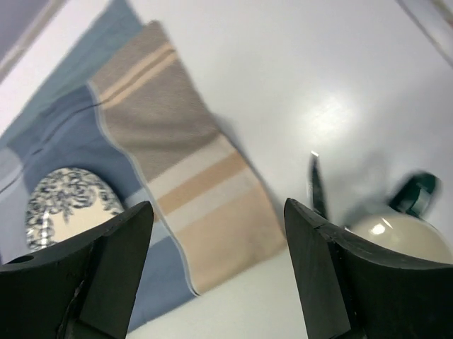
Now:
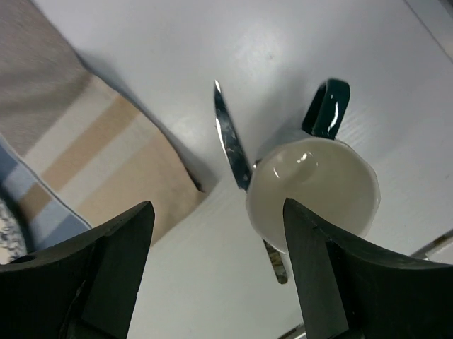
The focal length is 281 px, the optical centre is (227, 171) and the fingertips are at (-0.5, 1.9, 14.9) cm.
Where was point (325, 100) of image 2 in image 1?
[413, 186]
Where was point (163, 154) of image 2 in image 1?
[259, 203]
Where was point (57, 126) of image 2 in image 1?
[181, 165]
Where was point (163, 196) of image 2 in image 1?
[251, 238]
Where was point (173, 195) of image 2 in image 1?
[260, 239]
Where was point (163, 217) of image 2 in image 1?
[248, 254]
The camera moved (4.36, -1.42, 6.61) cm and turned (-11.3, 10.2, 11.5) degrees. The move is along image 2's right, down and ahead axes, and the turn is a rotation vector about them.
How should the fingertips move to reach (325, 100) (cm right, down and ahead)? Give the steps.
In image 1: (413, 186)
Lens distortion: small, but the shift is too small to rely on once the turn is undone
Depth ≈ 21.4 cm
Right of the camera = (x - centre x) · depth / focal length = (325 - 227) · 21.4 / 281 = 7.5 cm
Down from the camera = (y - centre y) · depth / focal length = (100 - 171) · 21.4 / 281 = -5.4 cm
From the fingertips = (right, down, depth) - fingertips = (7.5, -5.4, 21.4) - (-0.5, 1.9, 14.9) = (8.0, -7.3, 6.5) cm
Between the fingers? no
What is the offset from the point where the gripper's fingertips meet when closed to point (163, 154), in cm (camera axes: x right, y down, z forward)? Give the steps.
In image 1: (259, 203)
Lens distortion: small
With the camera's turn undone = (259, 203) rotated by (11.3, -10.2, -11.5) degrees = (209, 146)
Parallax in x = 209 - 163 = 46 px
Pixels from centre = 209 - 227 = -18 px
Depth = (focal length · move right - pixels from centre · move ahead) / parallax = (281 · 4.36 - (-18) · 6.61) / 46 = (1225.16 - (-118.98)) / 46 = 1344.14 / 46 = 29.2 cm
Right of the camera = (x - centre x) · depth / focal length = (163 - 227) · 29.2 / 281 = -6.7 cm
Down from the camera = (y - centre y) · depth / focal length = (154 - 171) · 29.2 / 281 = -1.8 cm
From the fingertips = (right, down, depth) - fingertips = (-6.7, -1.8, 29.2) - (-0.5, 1.9, 14.9) = (-6.2, -3.7, 14.3) cm
Between the fingers? no
